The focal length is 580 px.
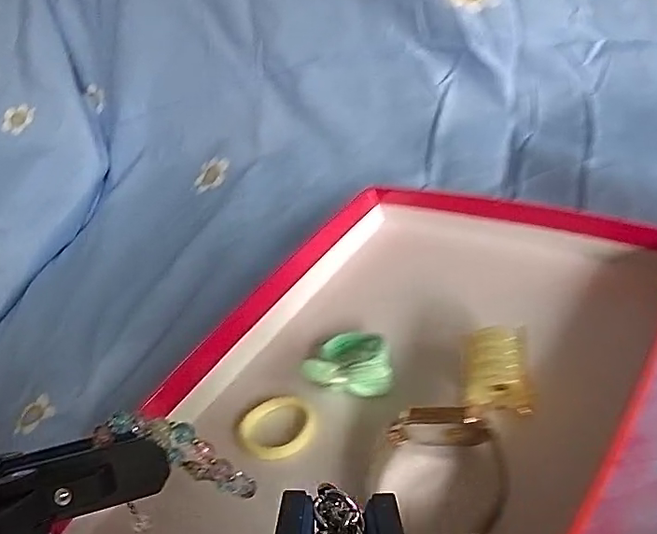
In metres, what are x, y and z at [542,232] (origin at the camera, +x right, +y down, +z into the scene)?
(0.119, -0.022, 0.306)

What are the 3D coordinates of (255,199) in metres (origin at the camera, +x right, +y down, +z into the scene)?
(-0.067, -0.063, 0.529)

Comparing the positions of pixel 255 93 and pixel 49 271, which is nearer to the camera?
pixel 255 93

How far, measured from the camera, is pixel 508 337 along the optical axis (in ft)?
0.766

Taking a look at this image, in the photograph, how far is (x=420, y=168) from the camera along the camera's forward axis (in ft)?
1.509

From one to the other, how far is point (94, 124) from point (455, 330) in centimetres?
65.1

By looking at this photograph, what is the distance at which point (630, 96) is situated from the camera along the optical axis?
381 mm

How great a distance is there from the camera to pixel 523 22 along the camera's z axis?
0.423 metres

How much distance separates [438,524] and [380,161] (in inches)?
13.51

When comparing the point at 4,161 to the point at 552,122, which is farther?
the point at 4,161

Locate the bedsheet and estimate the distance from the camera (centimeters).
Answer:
(508, 93), 44.2 centimeters

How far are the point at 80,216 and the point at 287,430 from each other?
1.846 feet

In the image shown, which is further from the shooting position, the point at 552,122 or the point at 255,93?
the point at 255,93

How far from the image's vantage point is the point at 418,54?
477 mm

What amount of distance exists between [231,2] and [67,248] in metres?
0.365

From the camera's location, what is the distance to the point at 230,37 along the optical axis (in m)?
0.590

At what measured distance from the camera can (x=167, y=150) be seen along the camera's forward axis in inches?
26.79

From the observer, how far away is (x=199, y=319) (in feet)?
1.334
